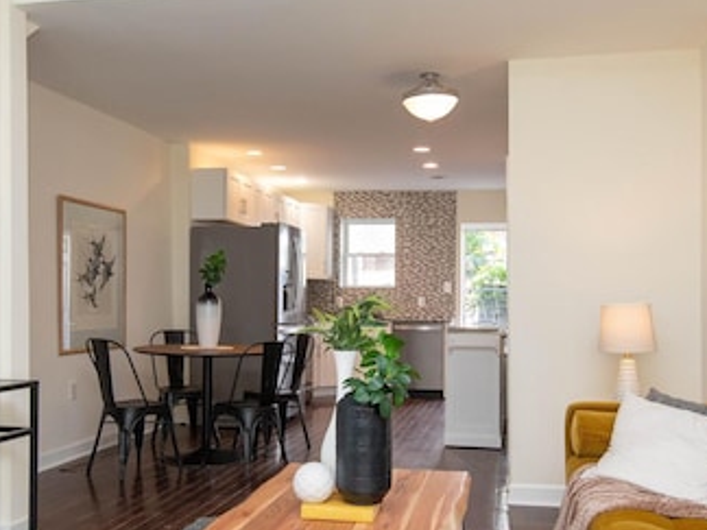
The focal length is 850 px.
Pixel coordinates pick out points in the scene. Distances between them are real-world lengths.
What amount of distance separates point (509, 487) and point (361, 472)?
2518 mm

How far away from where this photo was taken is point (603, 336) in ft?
14.5

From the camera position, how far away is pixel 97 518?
4.21 metres

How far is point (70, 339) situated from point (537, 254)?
10.7 ft

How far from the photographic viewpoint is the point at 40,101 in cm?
553

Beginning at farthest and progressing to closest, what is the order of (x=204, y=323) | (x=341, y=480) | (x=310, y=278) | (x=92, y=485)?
(x=310, y=278)
(x=204, y=323)
(x=92, y=485)
(x=341, y=480)

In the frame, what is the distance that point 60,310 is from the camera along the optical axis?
5761 mm

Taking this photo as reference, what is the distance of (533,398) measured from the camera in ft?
15.8

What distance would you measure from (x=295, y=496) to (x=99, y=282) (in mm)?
3995

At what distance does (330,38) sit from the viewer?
4511 millimetres

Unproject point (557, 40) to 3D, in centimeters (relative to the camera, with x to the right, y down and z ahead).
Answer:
(103, -114, 456)

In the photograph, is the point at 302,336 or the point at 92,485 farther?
the point at 302,336

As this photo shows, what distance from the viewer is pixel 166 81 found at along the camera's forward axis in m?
5.38

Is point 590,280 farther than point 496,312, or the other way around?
point 496,312

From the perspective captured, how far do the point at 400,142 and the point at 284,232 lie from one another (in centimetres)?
138

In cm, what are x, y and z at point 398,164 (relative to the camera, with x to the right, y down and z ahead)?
(43, -99, 868)

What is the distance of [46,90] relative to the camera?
5586 mm

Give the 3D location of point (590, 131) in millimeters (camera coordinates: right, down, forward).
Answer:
(1282, -716, 4828)

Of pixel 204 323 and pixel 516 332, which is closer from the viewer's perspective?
pixel 516 332

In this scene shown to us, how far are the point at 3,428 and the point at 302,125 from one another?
3.79 metres

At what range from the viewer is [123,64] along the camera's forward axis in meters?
5.00

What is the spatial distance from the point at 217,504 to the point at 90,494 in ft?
2.69

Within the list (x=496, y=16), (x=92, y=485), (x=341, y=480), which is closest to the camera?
(x=341, y=480)
